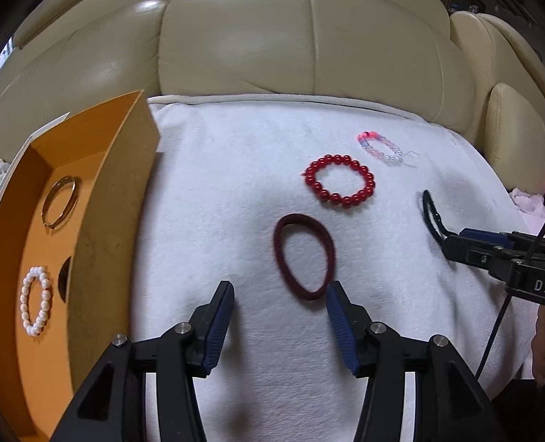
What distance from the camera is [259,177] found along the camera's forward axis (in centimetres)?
18.2

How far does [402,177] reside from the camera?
20.1 centimetres

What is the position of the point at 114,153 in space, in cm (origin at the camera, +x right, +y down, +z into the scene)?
(-10.6, -4.7, 11.6)

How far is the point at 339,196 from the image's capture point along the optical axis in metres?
0.164

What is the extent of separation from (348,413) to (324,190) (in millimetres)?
160

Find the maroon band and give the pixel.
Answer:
(303, 256)

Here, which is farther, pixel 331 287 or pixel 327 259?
pixel 327 259

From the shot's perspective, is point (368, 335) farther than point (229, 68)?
No

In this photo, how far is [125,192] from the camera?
132 mm

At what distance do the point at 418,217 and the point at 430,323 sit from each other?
96 mm

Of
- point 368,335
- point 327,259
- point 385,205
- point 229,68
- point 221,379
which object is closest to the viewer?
point 368,335

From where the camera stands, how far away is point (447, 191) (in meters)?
0.203

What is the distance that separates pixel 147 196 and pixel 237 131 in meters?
0.116

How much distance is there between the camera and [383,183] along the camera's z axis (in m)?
0.190

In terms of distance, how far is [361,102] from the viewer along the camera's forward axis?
0.289 m

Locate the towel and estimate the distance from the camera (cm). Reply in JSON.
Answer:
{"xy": [224, 183], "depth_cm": 17.7}

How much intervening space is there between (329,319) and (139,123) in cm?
20.4

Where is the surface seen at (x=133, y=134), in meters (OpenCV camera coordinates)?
(-0.109, -0.069, 0.139)

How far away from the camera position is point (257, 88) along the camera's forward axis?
27.6cm
